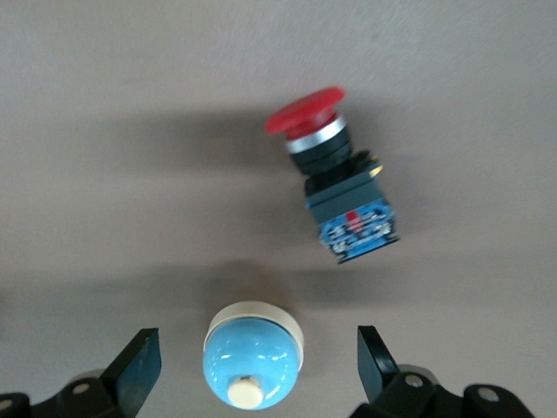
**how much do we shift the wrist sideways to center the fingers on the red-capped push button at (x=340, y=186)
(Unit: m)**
From here, 0.038 meters to the right.

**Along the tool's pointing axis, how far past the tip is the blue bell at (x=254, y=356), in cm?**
2.0 centimeters forward.

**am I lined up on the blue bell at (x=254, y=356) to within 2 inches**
Yes

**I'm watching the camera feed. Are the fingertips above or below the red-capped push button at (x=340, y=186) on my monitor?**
In the shot, the fingertips are below the red-capped push button at (x=340, y=186).

